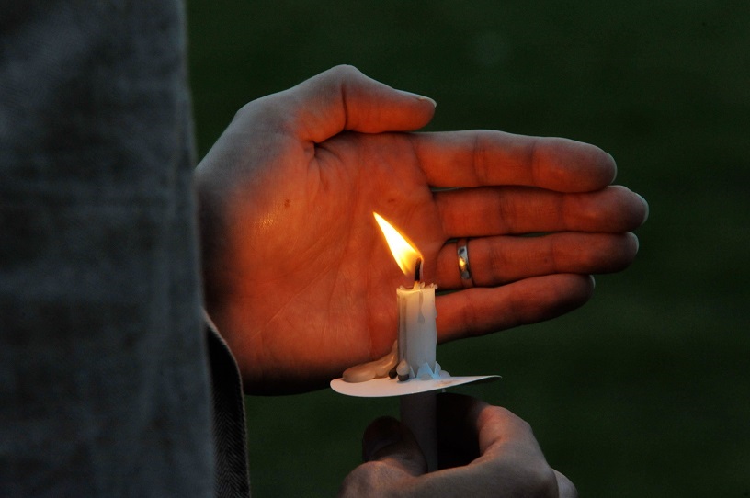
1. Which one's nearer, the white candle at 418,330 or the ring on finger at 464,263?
I'd say the white candle.
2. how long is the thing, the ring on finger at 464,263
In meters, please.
It's 0.022 metres long.
